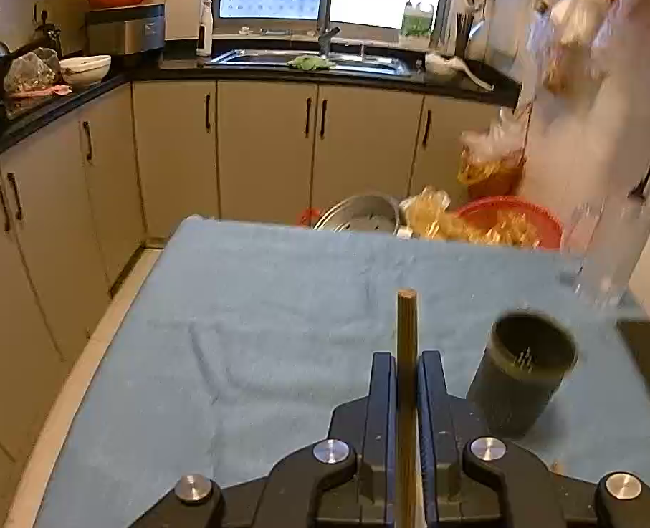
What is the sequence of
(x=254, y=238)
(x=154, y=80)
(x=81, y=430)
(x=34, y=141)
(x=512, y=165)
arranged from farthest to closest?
(x=154, y=80) → (x=512, y=165) → (x=34, y=141) → (x=254, y=238) → (x=81, y=430)

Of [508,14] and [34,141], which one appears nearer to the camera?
[34,141]

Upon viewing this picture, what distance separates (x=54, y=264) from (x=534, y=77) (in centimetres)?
161.6

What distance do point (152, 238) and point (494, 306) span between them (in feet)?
5.36

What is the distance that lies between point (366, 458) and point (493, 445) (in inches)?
0.93

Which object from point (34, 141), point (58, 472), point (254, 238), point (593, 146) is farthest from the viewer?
point (34, 141)

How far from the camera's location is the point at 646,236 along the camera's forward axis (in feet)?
1.54

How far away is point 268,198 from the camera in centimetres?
168.1

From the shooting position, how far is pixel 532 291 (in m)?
0.56

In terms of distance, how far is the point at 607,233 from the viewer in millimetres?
495

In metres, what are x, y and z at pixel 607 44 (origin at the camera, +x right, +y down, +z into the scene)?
(0.482, -0.393, 0.586)

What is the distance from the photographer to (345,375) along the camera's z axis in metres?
0.43

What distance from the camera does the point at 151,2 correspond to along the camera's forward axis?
67.21 inches

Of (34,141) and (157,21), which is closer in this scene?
(34,141)

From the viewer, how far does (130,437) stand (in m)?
0.35

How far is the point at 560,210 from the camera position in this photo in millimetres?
1051

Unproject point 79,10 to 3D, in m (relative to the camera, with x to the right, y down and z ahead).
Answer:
(-1.161, -1.100, 1.517)

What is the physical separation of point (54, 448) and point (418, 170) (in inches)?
60.56

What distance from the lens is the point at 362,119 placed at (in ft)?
4.82

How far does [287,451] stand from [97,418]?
184 millimetres

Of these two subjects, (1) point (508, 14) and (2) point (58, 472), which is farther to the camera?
(1) point (508, 14)

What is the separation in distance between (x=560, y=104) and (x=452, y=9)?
974 millimetres

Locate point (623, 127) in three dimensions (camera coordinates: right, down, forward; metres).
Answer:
(0.627, -0.295, 0.750)
